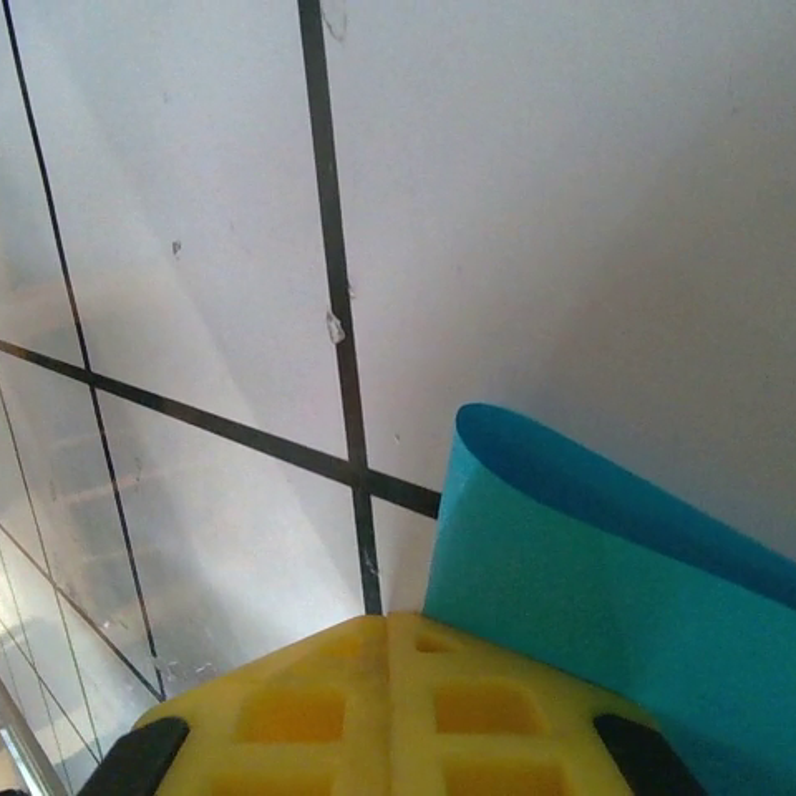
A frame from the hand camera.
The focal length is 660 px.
The left/right gap between the gripper fingers and the teal paper sheet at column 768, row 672 measures thirty millimetres to the right.
